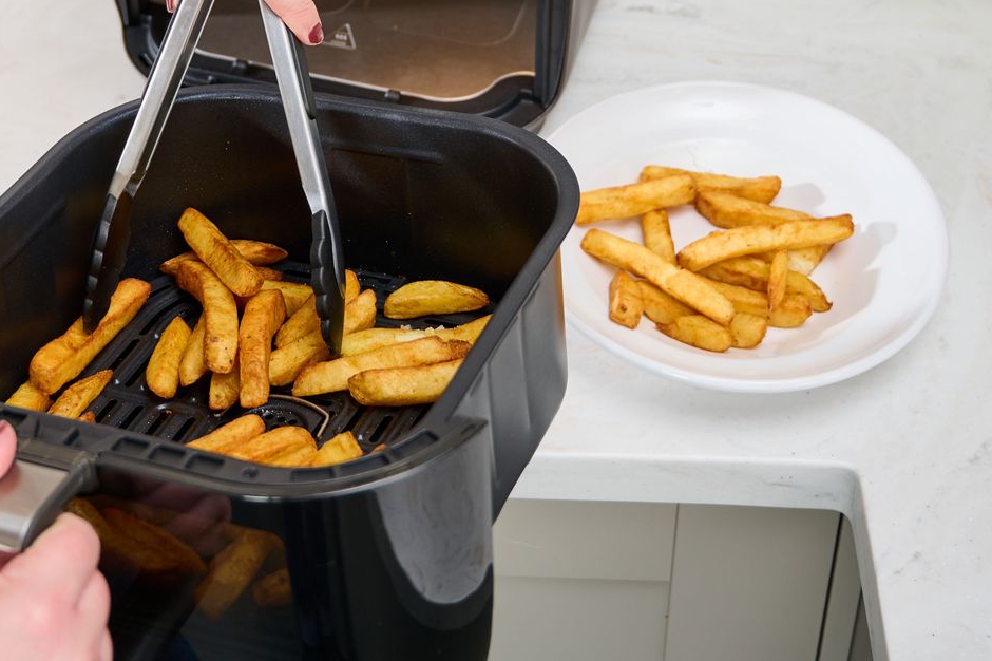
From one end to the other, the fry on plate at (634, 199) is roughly 0.07 m.
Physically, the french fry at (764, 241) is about 0.10 m in length.
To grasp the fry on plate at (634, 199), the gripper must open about 0.02 m.
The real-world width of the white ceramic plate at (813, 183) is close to 0.26 m.
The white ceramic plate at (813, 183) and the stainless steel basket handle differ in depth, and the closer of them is the stainless steel basket handle.
